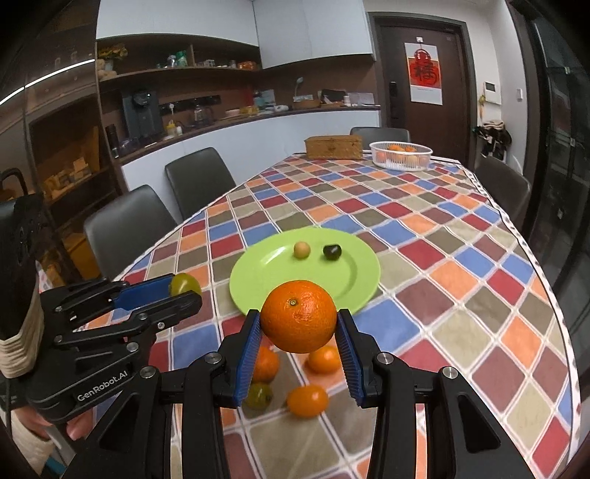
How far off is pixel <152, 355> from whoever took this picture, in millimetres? 244mm
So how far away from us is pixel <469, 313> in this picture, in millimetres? 234mm
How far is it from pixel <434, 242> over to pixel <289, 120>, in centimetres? 194.4cm
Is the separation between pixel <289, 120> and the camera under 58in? nope
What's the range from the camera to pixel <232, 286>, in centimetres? 31.5cm
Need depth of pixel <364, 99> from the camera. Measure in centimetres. 167.5cm
